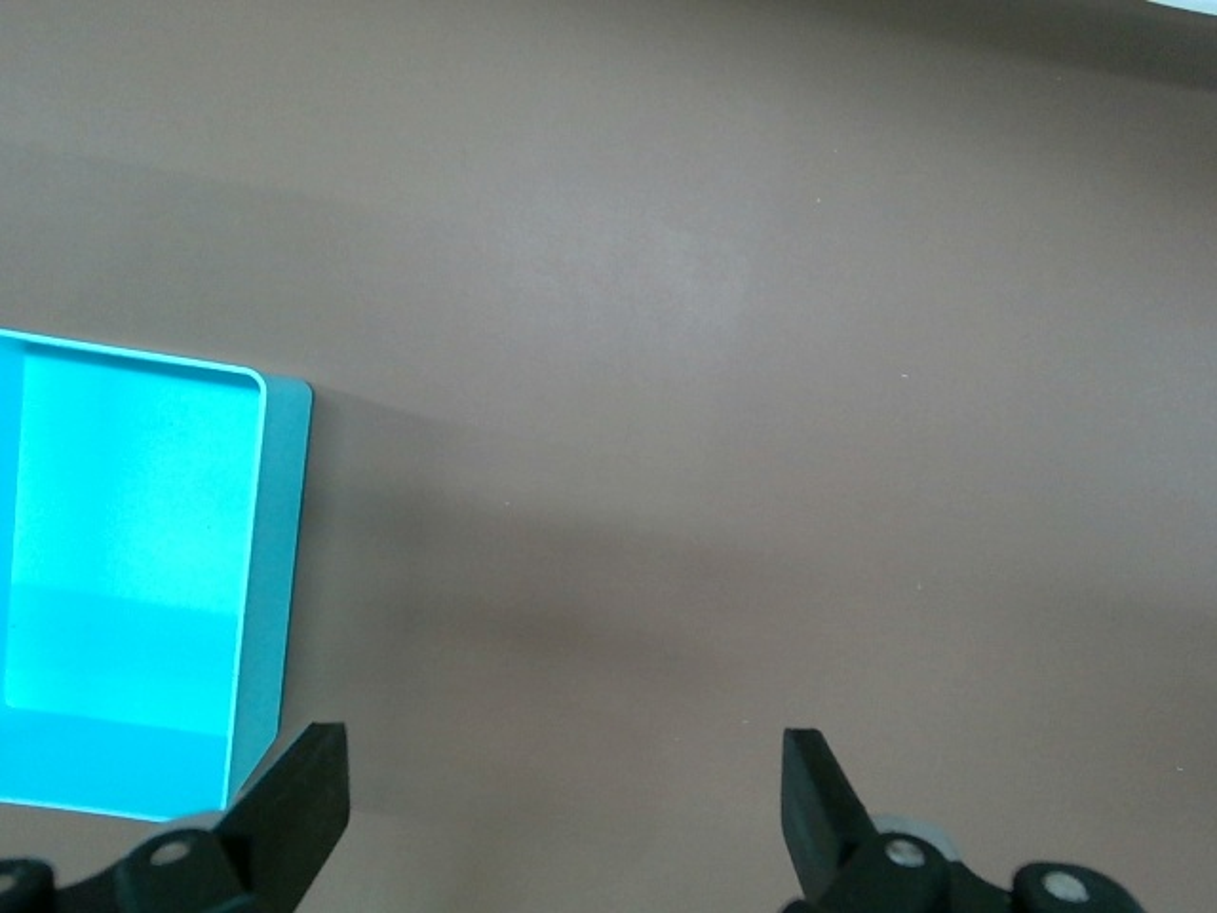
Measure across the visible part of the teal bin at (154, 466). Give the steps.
True size: about 33.4 cm
Edges: (109, 813), (157, 355)
Size in pixels = sqrt((157 - 109)^2 + (813 - 355)^2) = 461 px
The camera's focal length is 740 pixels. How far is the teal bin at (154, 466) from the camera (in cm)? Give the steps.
Depth = focal length * true size / size in pixels = 740 * 33.4 / 461 = 53.6 cm
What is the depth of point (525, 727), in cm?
60.3
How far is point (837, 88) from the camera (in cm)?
53.9
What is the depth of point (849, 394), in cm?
56.9
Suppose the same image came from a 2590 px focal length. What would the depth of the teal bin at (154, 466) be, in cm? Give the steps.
Depth = focal length * true size / size in pixels = 2590 * 33.4 / 461 = 187.6 cm
